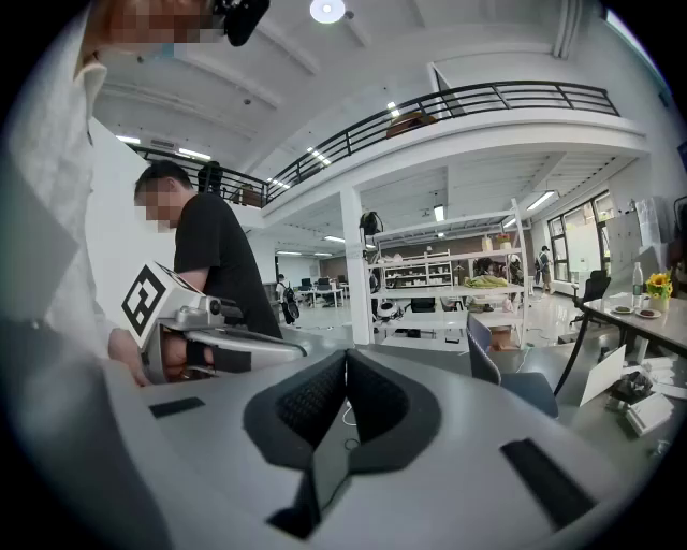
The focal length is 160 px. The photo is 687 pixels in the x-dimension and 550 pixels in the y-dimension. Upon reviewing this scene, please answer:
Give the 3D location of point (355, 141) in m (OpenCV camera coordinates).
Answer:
(0.210, -2.355, 2.507)

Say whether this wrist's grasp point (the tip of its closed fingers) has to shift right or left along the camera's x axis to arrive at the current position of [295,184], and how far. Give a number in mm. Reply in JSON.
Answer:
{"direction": "left", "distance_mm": 1187}

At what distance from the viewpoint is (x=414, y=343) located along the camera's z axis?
2313 millimetres

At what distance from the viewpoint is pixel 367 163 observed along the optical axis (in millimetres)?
2188

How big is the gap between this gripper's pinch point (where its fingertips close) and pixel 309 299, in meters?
7.703

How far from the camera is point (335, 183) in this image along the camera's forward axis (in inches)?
99.87

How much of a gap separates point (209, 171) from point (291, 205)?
7.536ft

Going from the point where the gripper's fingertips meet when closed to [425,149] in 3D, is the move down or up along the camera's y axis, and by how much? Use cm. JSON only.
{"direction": "up", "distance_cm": 163.0}

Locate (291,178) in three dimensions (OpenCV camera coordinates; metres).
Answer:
(-1.321, -2.277, 3.637)

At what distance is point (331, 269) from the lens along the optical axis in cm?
715.1

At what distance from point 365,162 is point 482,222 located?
6.320 ft

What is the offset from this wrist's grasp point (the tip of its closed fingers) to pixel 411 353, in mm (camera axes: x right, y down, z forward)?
(879, 1036, 1771)

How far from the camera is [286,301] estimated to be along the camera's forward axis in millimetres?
4834

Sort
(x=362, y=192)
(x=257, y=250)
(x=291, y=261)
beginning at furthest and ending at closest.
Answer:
(x=291, y=261), (x=257, y=250), (x=362, y=192)

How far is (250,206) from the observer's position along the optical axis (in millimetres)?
3747

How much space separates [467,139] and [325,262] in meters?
6.498

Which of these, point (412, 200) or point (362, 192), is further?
point (412, 200)

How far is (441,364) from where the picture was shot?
1492 millimetres

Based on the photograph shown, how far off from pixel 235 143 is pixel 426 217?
693.2cm

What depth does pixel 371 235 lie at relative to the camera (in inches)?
91.06

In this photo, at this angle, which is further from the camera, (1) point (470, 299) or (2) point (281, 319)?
(2) point (281, 319)

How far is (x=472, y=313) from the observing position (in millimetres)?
1919

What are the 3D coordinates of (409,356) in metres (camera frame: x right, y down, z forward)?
(0.830, 1.099, 1.846)

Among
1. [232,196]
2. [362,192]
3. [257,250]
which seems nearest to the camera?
[362,192]

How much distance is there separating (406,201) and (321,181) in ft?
6.889

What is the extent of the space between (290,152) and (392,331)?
6.615 metres

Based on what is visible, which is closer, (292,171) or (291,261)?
(292,171)
